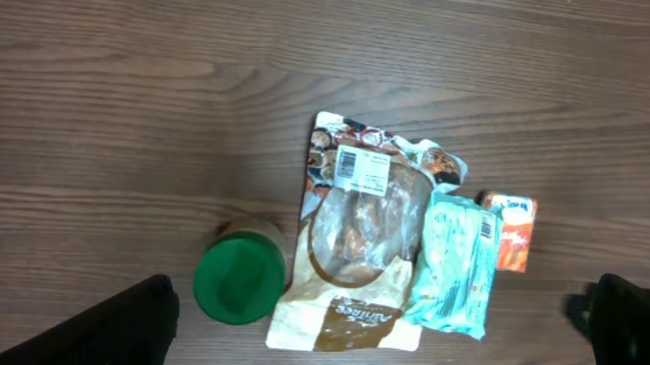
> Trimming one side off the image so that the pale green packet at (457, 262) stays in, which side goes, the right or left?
left
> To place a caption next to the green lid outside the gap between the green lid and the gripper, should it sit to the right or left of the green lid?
left
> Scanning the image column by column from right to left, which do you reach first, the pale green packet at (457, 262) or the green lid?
the pale green packet
